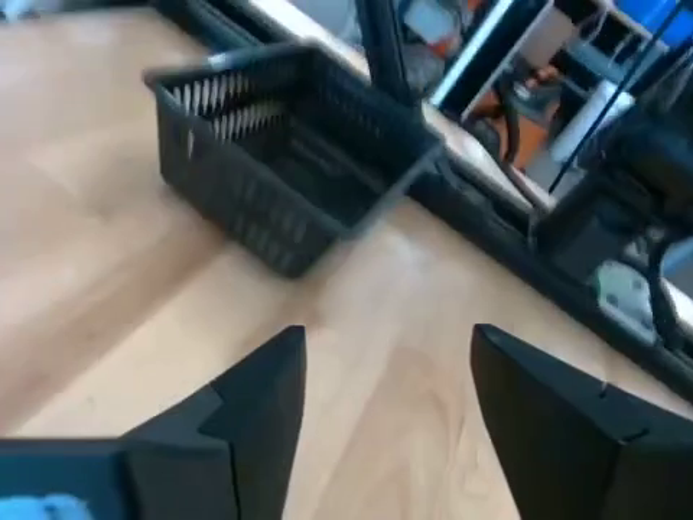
Now find how far the point at column 237, row 218 is from the point at column 93, row 344. Report lengths in cm. No need to be exact.
Answer: around 9 centimetres
The point at column 659, row 317 and the point at column 585, row 217: distance in cm? No need to be exact.
Answer: around 10 centimetres
the depth at the point at column 237, row 218 in cm? No need to be exact.
Answer: around 24 centimetres
What depth does the camera see the point at column 676, row 161 at in cm? No need to be exact.
Answer: around 27 centimetres
Say the depth of the point at column 254, row 356. Report lengths in cm. No need to be exact.
Answer: around 9 centimetres
Along the camera's depth axis, how much farther is the point at column 659, row 317 than the point at column 93, row 344 in cm? No need to be exact.
Answer: around 17 centimetres
How much distance separates the camera from the point at column 572, row 354 in cm? No need to be exact.
Answer: around 32 centimetres
Tell me the distance from the camera to the point at column 585, row 217. Report lengths in cm. No need to be exact.
Answer: around 32 centimetres
